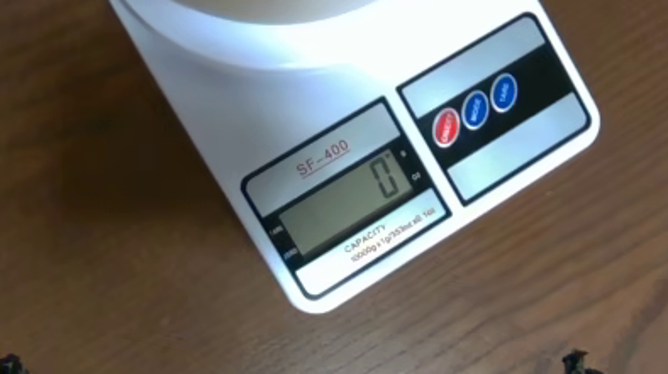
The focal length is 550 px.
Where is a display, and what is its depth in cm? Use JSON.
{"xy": [373, 187], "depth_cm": 21.7}
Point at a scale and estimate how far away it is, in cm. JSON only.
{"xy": [377, 117], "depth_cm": 21.7}
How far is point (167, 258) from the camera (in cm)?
22.8
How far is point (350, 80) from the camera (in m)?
0.216
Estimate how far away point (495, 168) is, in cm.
22.3
